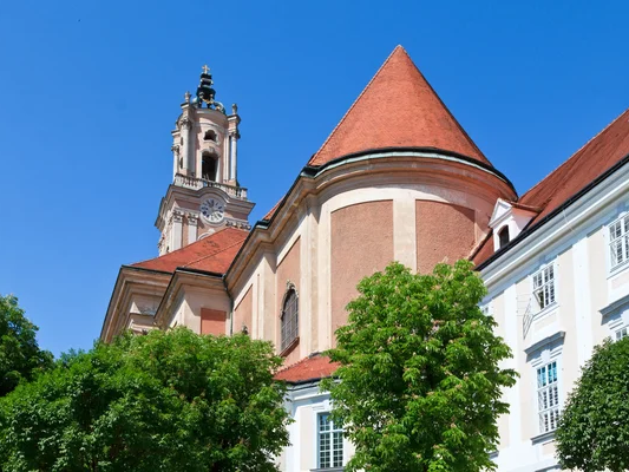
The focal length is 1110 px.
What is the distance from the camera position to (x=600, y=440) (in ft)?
60.1

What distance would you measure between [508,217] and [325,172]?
8347 millimetres

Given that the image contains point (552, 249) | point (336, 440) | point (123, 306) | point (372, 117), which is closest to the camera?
point (552, 249)

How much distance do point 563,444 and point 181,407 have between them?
1115 cm

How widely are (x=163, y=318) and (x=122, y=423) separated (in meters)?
26.4

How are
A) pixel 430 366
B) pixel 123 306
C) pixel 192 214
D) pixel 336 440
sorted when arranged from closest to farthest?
1. pixel 430 366
2. pixel 336 440
3. pixel 123 306
4. pixel 192 214

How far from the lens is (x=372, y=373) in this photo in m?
22.9

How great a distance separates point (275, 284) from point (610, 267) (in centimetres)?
1898

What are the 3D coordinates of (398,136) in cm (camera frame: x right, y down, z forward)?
(284, -338, 3754)

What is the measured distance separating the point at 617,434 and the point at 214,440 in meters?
12.5

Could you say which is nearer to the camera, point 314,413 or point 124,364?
point 124,364

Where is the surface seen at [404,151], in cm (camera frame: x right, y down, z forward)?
(290, -273, 3582)

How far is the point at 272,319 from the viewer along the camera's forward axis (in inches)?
1626

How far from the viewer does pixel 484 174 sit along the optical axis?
1443 inches

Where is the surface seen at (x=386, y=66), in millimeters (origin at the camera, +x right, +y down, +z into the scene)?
(2700, -6352, 41545)

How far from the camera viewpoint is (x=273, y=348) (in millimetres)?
31587

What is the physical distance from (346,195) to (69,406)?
14316 millimetres

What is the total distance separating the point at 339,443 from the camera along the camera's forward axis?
106 feet

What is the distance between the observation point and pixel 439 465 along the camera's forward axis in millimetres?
21203

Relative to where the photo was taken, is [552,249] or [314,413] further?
[314,413]

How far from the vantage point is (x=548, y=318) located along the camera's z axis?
26.6 m

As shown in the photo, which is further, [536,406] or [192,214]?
[192,214]

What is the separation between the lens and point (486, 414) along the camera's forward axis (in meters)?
22.7
